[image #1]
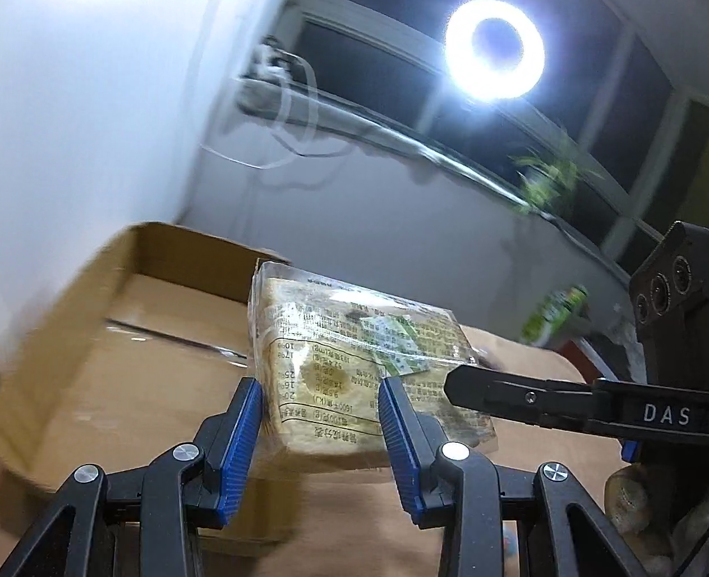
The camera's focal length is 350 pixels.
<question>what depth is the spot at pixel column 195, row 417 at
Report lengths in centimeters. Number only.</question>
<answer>22.1</answer>
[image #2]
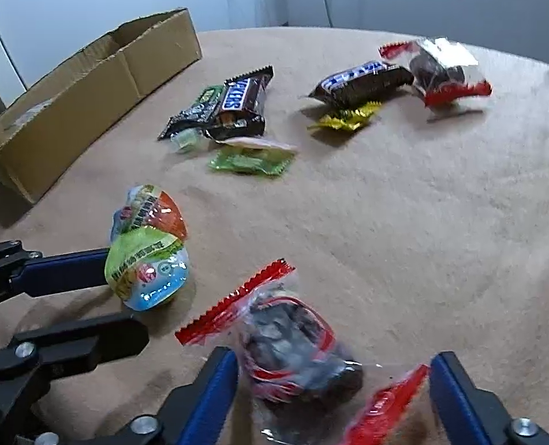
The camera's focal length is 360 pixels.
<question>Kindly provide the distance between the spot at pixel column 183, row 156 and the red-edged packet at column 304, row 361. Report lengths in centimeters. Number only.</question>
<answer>17.9</answer>
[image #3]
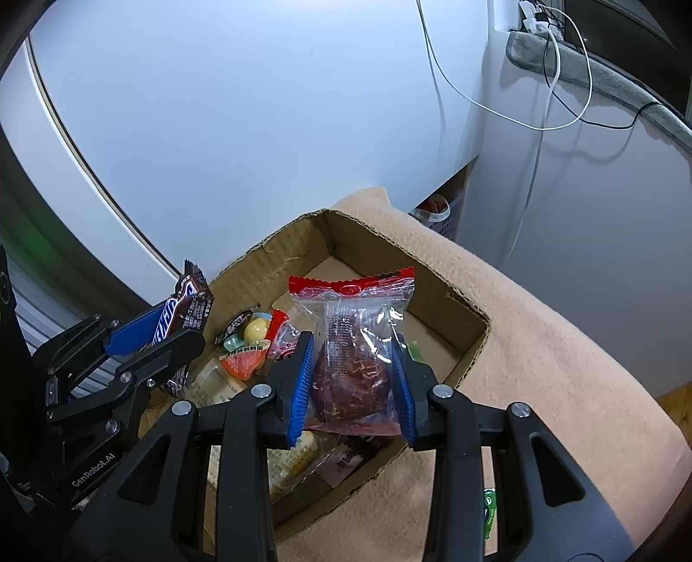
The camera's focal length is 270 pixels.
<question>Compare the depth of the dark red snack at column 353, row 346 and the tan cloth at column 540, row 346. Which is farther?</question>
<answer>tan cloth</answer>
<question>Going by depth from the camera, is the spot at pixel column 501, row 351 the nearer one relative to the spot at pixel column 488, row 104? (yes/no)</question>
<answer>yes</answer>
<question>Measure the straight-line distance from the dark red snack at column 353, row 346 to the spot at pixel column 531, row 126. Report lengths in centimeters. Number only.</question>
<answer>57.2</answer>
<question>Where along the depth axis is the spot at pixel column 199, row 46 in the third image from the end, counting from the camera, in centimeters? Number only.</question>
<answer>37.5</answer>
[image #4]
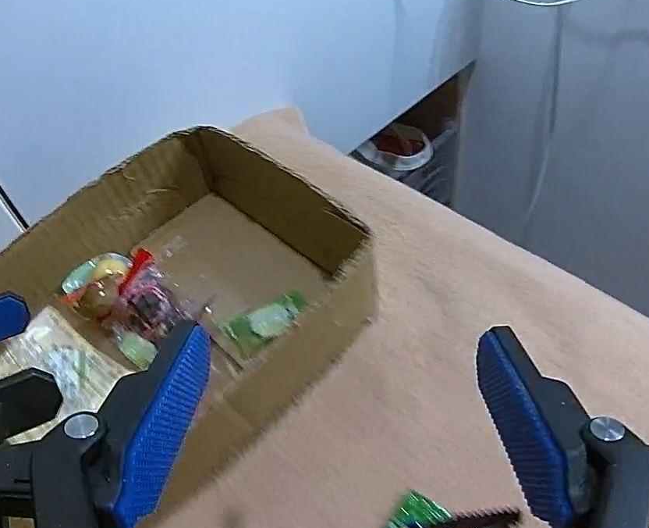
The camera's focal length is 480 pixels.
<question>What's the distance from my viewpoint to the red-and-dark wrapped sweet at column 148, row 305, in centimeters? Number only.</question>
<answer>25.1</answer>
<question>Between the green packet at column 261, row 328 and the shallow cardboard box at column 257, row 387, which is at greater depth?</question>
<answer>green packet</answer>
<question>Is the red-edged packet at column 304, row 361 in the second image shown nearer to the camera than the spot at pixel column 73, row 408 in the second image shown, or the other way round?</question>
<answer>red-edged packet at column 304, row 361 in the second image shown</answer>
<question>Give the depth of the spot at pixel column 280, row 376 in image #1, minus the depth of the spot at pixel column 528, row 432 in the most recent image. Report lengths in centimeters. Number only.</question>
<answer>3.7</answer>
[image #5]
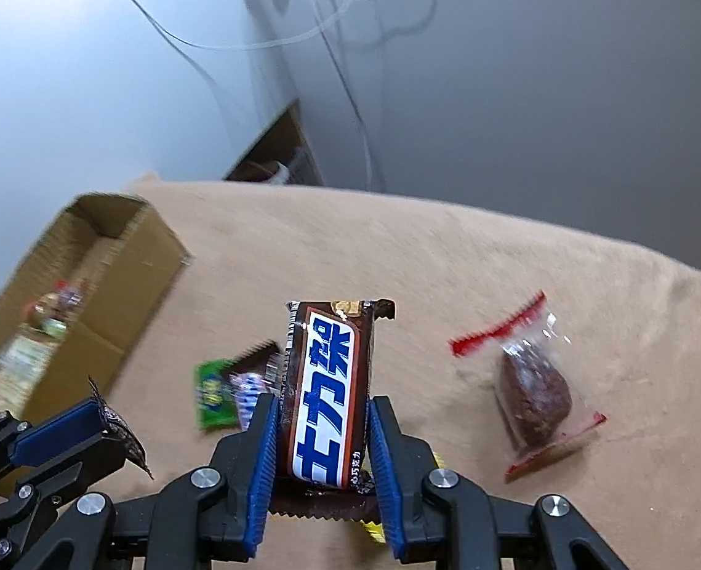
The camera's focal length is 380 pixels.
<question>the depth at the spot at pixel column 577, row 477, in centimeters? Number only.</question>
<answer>14.4</answer>
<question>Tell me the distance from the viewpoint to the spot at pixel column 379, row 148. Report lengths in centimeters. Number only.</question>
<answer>73.7</answer>
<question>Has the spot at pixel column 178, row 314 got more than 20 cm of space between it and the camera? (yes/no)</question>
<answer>yes</answer>
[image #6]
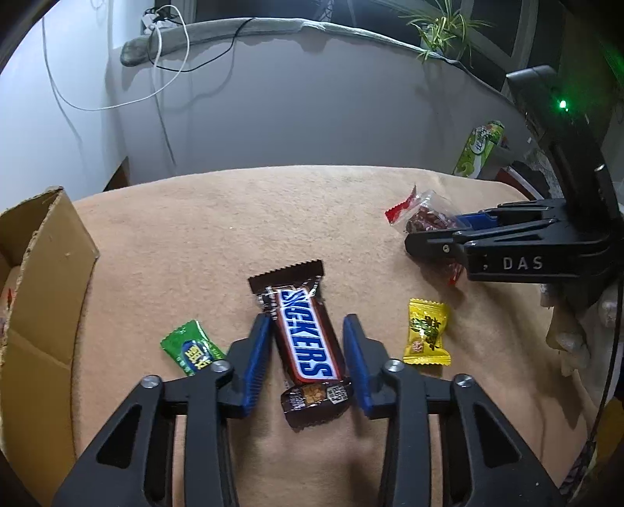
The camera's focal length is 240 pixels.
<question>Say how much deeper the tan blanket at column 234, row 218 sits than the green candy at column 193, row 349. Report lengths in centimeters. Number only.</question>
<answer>6.7</answer>
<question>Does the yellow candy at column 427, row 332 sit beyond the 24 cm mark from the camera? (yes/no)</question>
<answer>no</answer>
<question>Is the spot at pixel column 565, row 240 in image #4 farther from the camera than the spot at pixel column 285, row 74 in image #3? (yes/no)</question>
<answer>yes</answer>
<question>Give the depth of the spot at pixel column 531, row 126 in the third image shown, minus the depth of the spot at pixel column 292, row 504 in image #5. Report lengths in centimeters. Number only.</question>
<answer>28.6</answer>
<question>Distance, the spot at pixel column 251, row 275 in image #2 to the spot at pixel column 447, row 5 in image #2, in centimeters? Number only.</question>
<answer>70.6</answer>
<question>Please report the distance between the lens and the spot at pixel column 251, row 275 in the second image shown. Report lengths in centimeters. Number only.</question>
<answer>16.1</answer>
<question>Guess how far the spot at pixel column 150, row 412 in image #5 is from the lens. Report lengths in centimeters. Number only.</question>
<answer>21.9</answer>
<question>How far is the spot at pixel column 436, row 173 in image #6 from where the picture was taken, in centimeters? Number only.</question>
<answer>26.8</answer>
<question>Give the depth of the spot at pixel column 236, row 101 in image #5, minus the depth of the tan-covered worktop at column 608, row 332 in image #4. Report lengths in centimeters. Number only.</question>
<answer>33.3</answer>
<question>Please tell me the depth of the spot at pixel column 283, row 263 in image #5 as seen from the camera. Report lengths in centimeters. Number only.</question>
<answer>26.5</answer>
